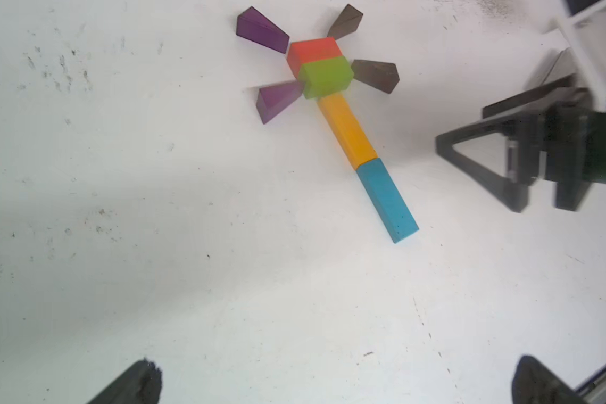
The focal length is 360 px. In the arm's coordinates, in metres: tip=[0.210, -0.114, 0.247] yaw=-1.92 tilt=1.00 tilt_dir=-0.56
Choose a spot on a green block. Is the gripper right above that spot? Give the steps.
Green block: at (326, 75)
Where the gripper would land: (248, 380)
Gap right in the picture ~ 0.055 m
Gap up in the picture ~ 0.298 m
Picture right, in the arm's axes = (cos(yaw), sin(yaw)) = (cos(-1.92), sin(-1.92)) = (-0.342, -0.940)
Picture up, in the arm's axes = (-sin(yaw), cos(yaw)) = (0.940, -0.342)
Move = gap right * picture right + gap up * picture up = 0.055 * (-0.342, -0.940) + 0.298 * (0.940, -0.342) = (0.261, -0.154) m
Target = tip + move = (0.210, -0.114) + (0.261, -0.154) = (0.471, -0.268) m
Distance to move = sqrt(0.261**2 + (-0.154)**2) = 0.303 m
Lined up (within 0.02 m)? 0.303 >= 0.02, so no
